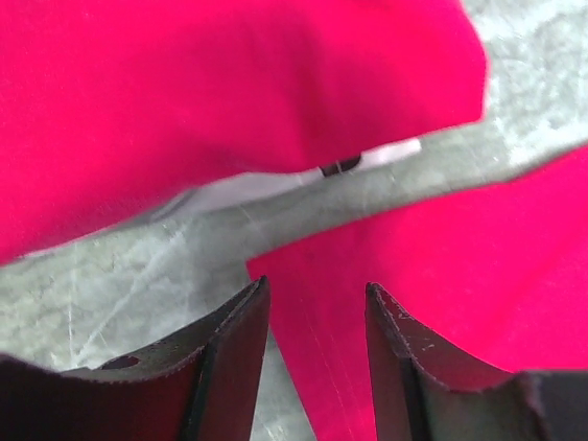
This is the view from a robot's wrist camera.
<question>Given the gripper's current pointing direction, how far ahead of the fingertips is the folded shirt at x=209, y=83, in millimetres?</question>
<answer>Something like 9 millimetres.</answer>
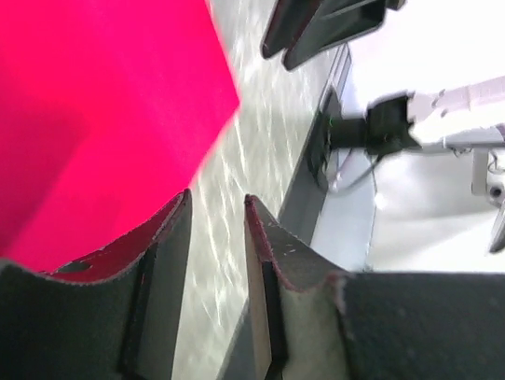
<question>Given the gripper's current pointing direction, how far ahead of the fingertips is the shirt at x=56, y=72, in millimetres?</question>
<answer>Something like 63 millimetres.</answer>
